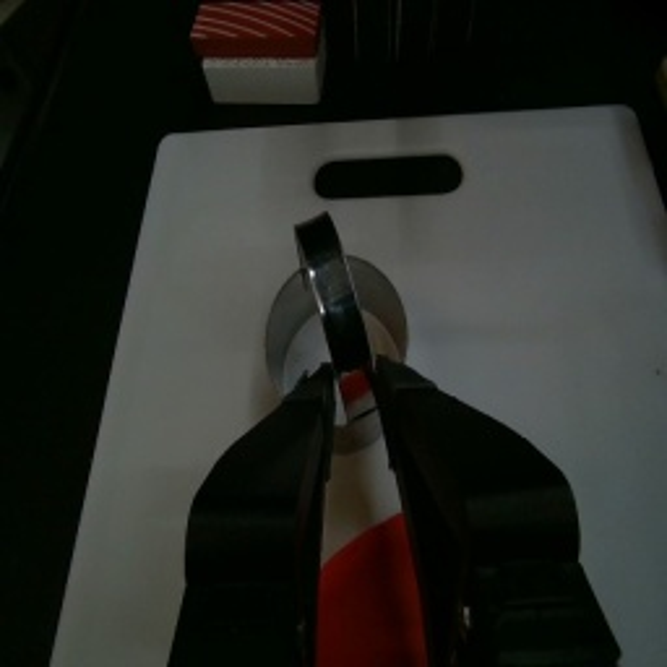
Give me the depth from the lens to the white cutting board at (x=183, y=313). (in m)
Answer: Roughly 0.215 m
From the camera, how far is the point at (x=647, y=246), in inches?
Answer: Roughly 8.0 in
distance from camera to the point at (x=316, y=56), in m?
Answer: Roughly 0.246 m
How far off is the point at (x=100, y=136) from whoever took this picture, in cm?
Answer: Roughly 27.1 cm
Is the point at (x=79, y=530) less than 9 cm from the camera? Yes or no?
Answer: No
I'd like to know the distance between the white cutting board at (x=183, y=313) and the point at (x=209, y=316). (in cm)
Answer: Roughly 1.5 cm
